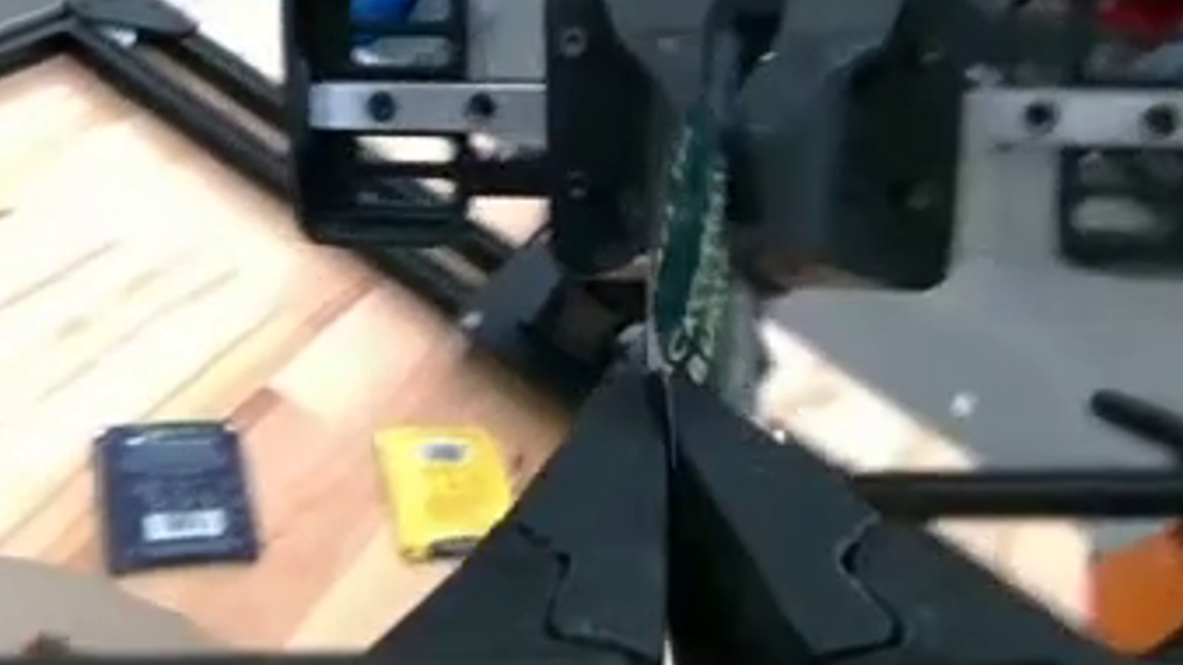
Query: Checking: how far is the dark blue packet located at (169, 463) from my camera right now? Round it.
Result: Approximately 52 cm.
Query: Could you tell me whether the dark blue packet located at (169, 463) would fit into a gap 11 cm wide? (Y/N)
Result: Y.
